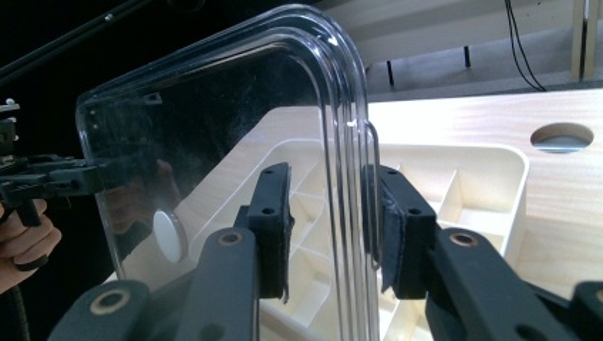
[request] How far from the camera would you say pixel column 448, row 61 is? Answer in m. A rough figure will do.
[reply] Somewhere near 1.75 metres.
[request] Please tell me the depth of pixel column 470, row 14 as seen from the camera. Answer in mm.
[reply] The camera is 1285 millimetres from pixel column 470, row 14.
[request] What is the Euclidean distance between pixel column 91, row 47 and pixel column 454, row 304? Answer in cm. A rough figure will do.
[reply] 146 centimetres
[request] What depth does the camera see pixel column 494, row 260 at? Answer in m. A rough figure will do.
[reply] 0.06 metres.
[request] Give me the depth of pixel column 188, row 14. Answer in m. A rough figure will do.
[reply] The camera is 1.39 metres from pixel column 188, row 14.
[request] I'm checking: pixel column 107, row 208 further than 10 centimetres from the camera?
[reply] yes
